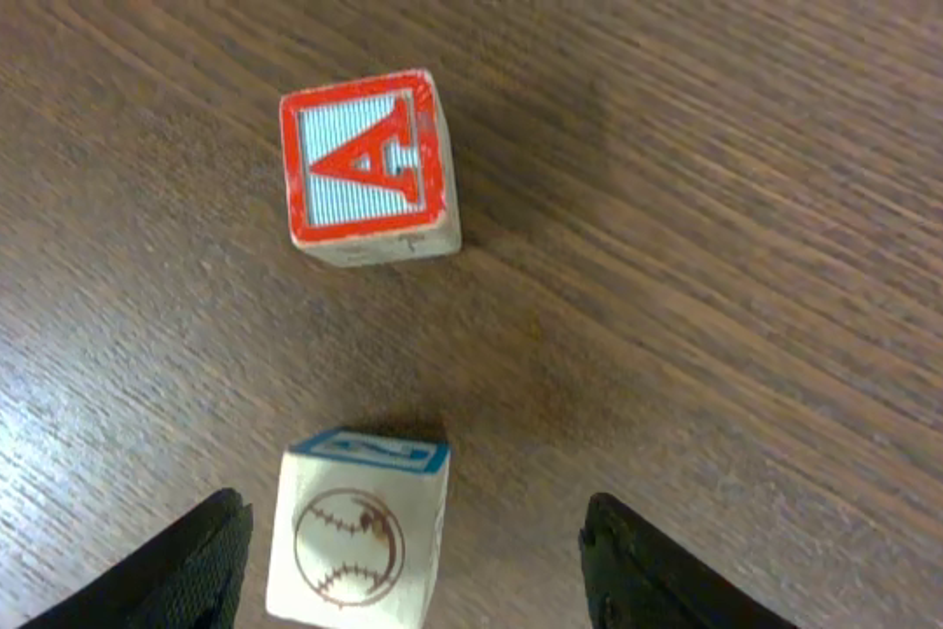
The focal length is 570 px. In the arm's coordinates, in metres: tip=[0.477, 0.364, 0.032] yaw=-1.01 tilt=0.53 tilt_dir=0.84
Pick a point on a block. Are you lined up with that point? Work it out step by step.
Block: at (360, 483)
Going straight down, the gripper lands at: (418, 508)
Error right in the picture: about -0.011 m
Error up in the picture: about 0.005 m
Picture right, in the arm's axes = (cos(yaw), sin(yaw)) = (cos(-1.01), sin(-1.01)) = (0.532, -0.847)
Picture up, in the arm's axes = (-sin(yaw), cos(yaw)) = (0.847, 0.532)
Move = error right * picture right + error up * picture up = -0.011 * (0.532, -0.847) + 0.005 * (0.847, 0.532) = (-0.002, 0.012) m
New position = tip + move = (0.477, 0.364) + (-0.002, 0.012) = (0.475, 0.376) m
Length of the move = sqrt((-0.002)^2 + 0.012^2) = 0.012 m
Lined up (within 0.02 m)? 0.012 < 0.02, so yes
